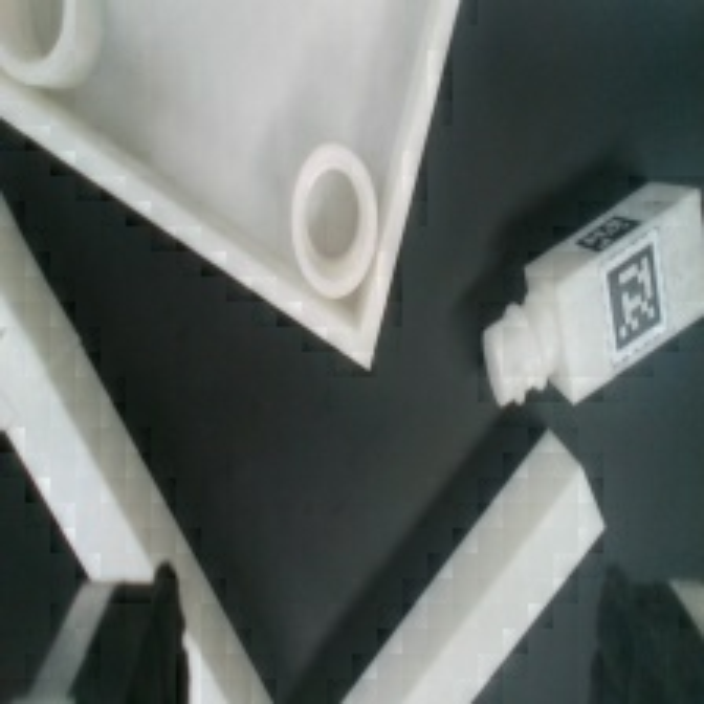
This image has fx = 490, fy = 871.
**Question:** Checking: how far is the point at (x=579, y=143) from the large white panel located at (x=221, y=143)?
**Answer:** About 15.7 cm

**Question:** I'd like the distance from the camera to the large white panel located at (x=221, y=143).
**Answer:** About 20.6 cm

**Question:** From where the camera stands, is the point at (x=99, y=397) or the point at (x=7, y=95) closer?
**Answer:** The point at (x=7, y=95)

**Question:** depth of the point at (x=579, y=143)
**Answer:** About 22.4 cm

